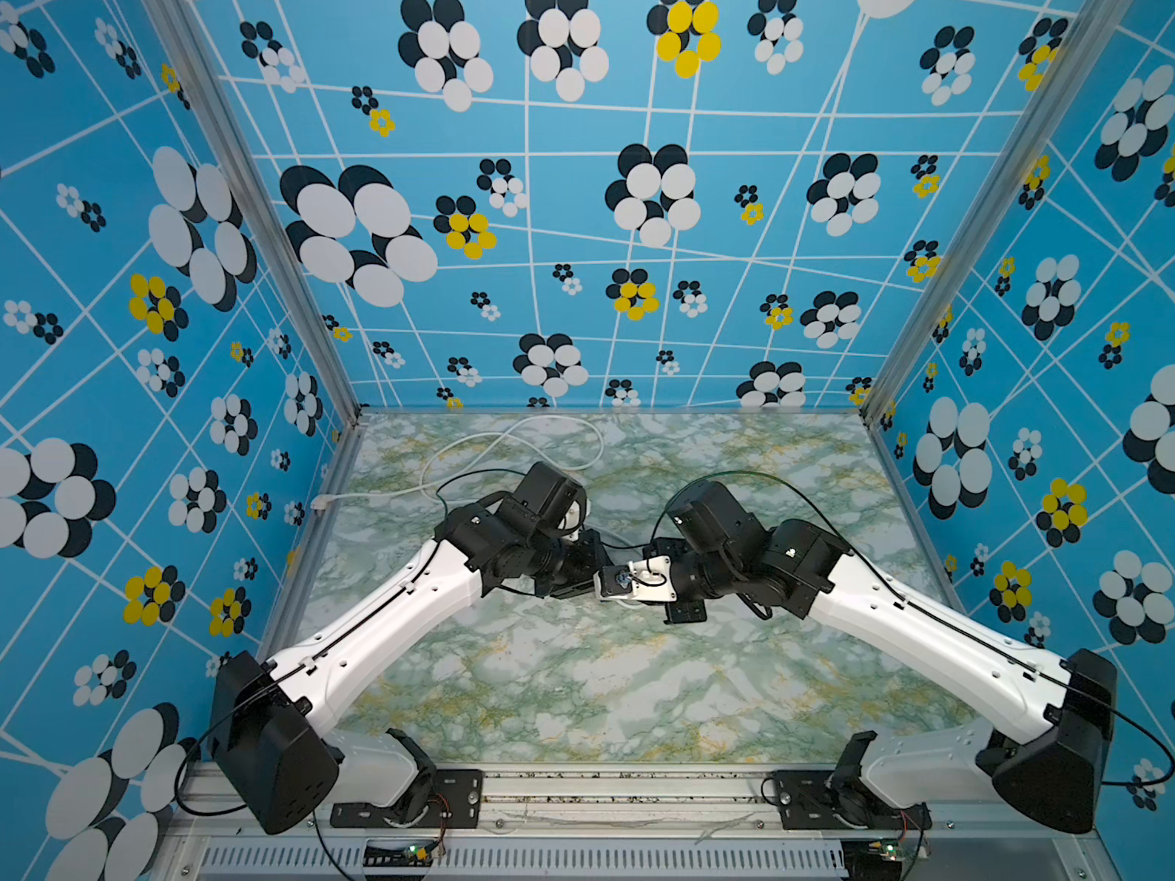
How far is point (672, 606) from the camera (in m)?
0.628
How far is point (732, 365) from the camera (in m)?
1.186
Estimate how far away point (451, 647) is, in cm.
89.3
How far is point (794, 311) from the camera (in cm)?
108.7
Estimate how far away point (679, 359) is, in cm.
117.6
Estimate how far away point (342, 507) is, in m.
1.072
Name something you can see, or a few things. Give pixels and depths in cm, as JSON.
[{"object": "white power strip cord", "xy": [319, 503], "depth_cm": 107.9}, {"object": "aluminium front rail frame", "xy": [735, 828], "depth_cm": 73.3}]
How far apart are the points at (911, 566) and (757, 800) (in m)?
0.501
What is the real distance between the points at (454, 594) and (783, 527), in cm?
32.3
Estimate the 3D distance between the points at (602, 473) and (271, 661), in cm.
76.1
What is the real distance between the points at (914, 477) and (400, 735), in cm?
106.0
